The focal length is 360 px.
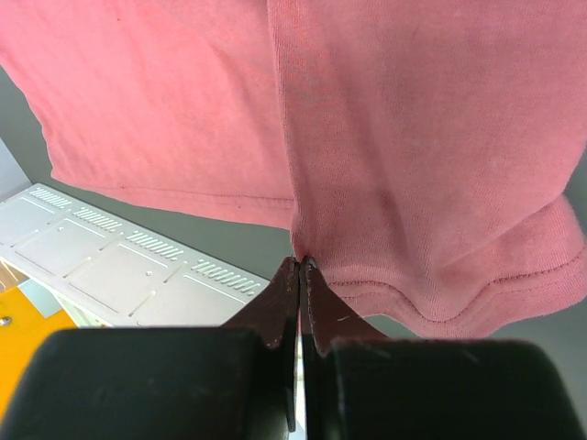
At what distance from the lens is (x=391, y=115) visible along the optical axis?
0.142 meters

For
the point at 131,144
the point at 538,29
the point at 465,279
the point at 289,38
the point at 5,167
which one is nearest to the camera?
the point at 538,29

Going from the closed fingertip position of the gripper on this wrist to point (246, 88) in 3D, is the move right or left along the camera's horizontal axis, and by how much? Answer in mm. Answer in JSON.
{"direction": "left", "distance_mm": 27}

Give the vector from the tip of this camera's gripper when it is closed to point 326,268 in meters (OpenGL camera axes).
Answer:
(0.012, -0.003, -0.018)

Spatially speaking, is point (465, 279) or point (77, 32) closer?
point (465, 279)

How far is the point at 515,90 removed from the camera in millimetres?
120

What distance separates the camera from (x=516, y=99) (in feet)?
0.399

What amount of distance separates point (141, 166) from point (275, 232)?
11.4 cm

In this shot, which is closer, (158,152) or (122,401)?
(122,401)

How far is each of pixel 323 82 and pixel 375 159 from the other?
0.038 m

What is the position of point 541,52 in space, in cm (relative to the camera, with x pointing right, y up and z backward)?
(7.7, 5.3, -11.2)

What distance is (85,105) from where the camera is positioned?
0.849 feet

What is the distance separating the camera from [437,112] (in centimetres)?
13.4

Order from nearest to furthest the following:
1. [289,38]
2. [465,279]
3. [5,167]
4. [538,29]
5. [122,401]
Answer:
[122,401] → [538,29] → [289,38] → [465,279] → [5,167]

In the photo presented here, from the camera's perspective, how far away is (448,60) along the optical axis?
0.408 ft

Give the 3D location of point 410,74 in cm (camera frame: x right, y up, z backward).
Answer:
(4.2, 5.4, -13.2)

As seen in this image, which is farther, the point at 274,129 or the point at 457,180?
the point at 274,129

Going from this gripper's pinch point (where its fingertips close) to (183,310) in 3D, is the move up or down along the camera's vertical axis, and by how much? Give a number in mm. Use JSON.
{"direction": "down", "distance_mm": 47}

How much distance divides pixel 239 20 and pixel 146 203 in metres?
0.188

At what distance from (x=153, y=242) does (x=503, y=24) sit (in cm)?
29.7

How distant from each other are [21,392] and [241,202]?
0.202 metres

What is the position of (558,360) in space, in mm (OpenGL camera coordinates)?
(138, -74, -187)

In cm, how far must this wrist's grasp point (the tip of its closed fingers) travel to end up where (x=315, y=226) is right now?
2.1

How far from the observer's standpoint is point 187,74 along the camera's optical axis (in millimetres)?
193

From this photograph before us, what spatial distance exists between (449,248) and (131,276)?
0.809 ft

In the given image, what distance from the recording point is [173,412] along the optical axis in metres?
0.030

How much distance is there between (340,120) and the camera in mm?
149
